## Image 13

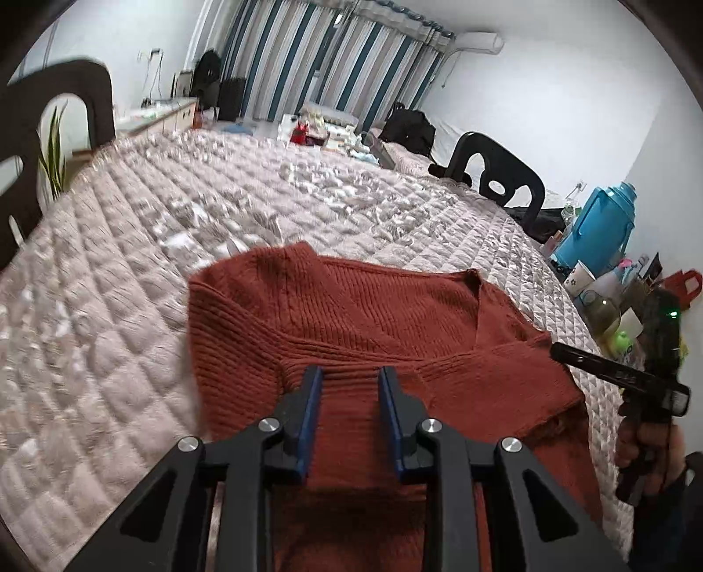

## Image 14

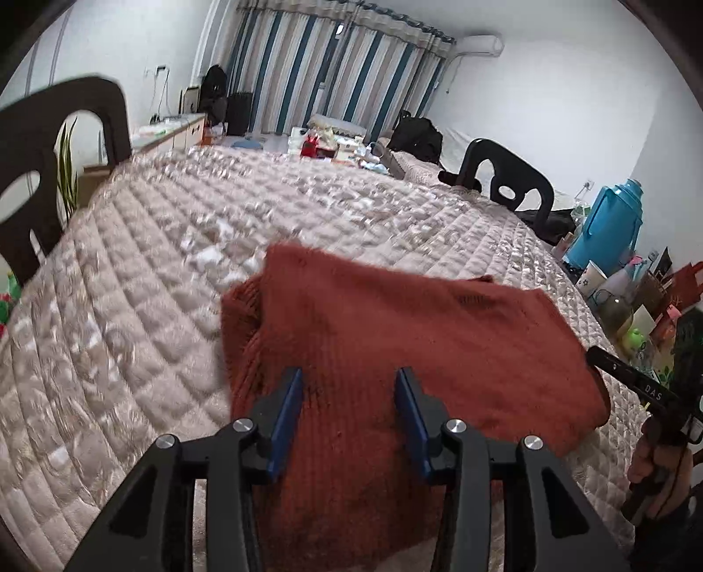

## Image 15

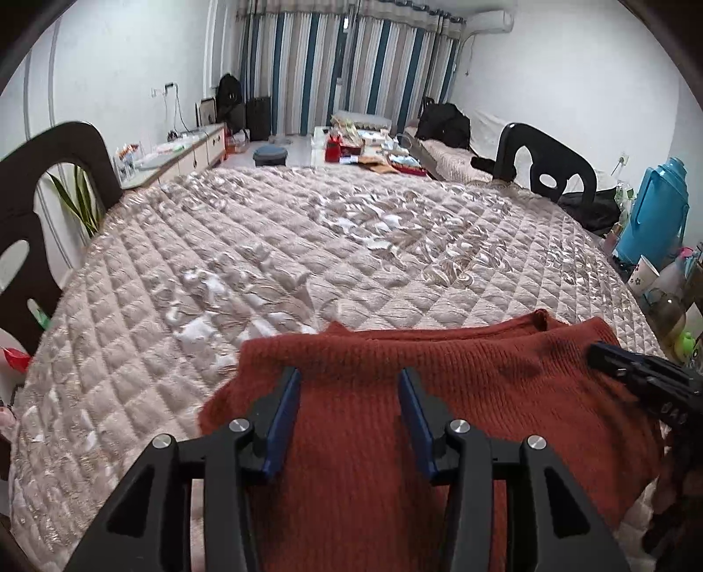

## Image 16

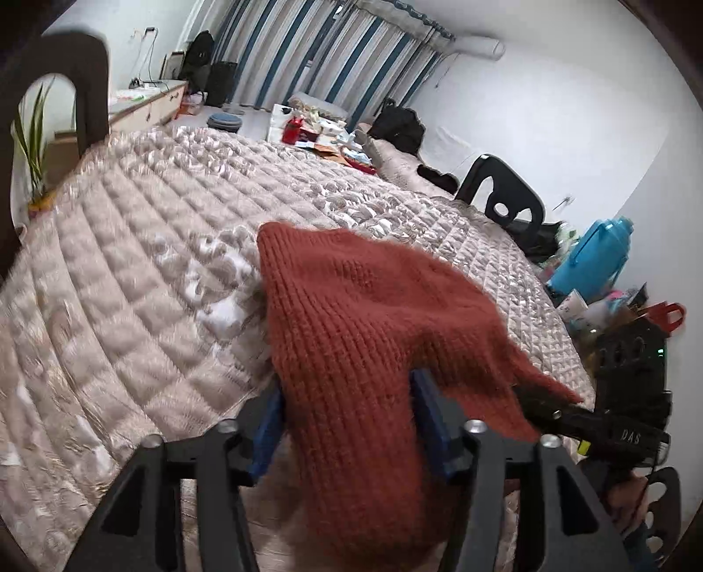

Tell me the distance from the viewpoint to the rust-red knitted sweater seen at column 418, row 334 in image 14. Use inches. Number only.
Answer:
6.5
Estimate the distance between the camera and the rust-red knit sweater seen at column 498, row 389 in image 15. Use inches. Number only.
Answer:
5.4
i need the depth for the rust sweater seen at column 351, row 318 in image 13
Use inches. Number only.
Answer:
7.1
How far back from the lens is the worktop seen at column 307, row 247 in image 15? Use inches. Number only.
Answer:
9.7
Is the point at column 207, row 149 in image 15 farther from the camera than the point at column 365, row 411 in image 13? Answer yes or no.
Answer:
yes
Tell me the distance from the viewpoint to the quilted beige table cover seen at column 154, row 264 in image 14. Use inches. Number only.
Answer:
6.9
